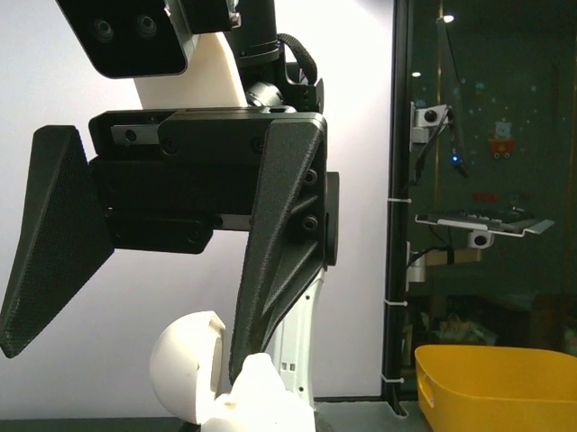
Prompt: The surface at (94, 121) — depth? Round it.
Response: about 0.2 m

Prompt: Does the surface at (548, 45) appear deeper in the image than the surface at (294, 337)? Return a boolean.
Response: true

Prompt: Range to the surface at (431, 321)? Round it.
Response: about 2.6 m

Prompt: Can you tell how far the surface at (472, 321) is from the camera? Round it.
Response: about 2.6 m

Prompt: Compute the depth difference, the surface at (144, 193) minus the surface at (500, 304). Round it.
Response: about -2.4 m

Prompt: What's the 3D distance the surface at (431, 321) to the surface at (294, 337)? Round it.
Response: about 2.4 m

